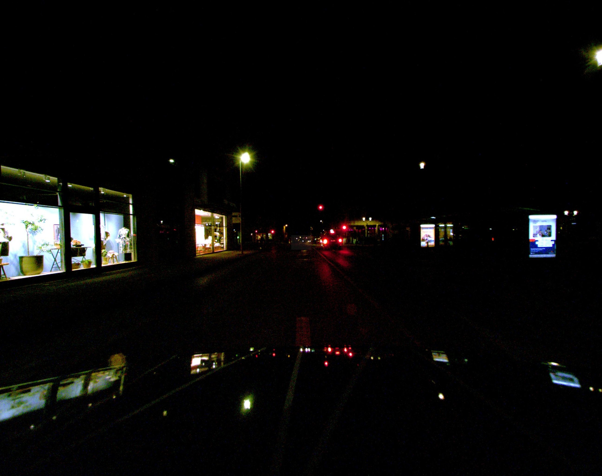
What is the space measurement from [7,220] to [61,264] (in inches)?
81.1

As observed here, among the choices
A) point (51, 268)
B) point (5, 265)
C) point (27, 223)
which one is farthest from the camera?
point (51, 268)

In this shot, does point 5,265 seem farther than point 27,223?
No

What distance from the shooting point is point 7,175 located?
21.8ft

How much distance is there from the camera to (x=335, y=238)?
2218 centimetres

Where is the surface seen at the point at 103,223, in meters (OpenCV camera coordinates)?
(-8.93, -0.78, 9.52)

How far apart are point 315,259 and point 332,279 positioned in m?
7.11

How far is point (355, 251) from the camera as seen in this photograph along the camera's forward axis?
68.1 feet

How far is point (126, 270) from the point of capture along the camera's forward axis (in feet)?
31.8

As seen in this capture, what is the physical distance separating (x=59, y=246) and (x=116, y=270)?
231cm

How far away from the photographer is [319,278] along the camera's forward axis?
8.36m

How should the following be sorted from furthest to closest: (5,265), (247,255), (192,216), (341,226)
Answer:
(341,226) > (247,255) > (192,216) > (5,265)

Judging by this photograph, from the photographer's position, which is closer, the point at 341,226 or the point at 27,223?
the point at 27,223

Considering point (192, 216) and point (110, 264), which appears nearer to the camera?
point (110, 264)

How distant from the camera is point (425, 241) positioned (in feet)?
58.1

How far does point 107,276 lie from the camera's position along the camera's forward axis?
850 centimetres

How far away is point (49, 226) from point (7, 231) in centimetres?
114

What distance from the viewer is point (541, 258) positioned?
9.35 meters

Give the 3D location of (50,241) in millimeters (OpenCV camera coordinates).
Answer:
(-9014, 33, 7564)

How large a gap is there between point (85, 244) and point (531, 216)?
19.0 metres

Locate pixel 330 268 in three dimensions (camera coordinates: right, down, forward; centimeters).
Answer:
(144, 139, 1066)

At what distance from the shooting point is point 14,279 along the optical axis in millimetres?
6650

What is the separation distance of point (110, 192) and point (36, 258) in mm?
3315
